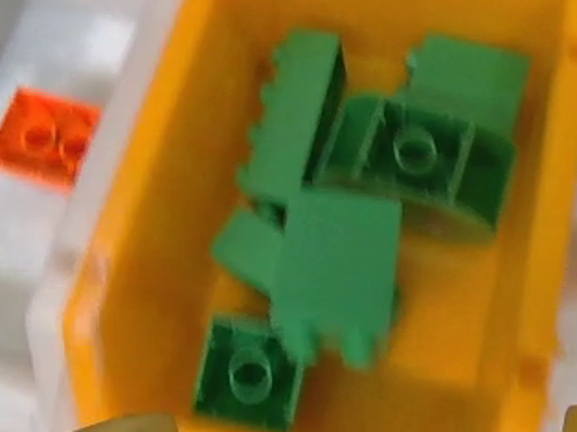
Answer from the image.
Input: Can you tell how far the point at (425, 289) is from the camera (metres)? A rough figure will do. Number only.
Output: 0.25
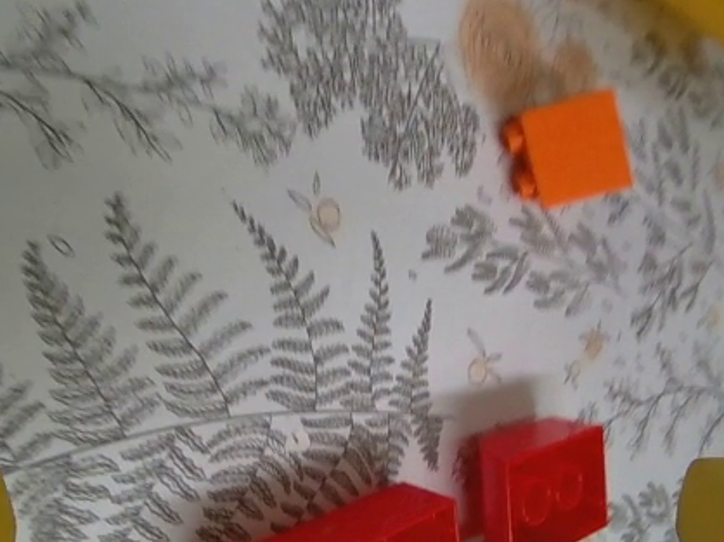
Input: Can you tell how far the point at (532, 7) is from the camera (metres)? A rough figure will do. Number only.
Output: 0.23
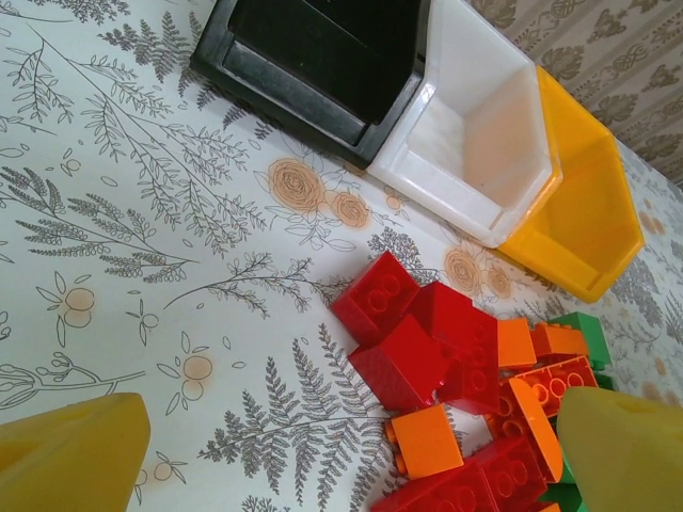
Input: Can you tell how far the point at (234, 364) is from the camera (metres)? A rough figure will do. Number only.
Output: 0.20
